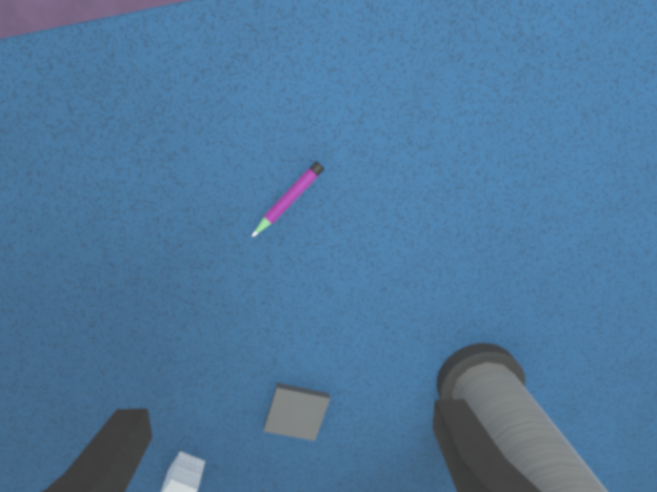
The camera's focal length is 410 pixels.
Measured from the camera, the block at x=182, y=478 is 42.2 cm away.
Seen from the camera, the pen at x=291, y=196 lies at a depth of 35.6 cm.
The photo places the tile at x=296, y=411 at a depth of 43.2 cm.
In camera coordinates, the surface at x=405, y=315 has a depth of 41.5 cm.
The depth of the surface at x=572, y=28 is 34.0 cm.
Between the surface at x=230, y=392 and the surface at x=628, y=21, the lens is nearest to the surface at x=628, y=21.
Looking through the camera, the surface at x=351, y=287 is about 40.0 cm away.
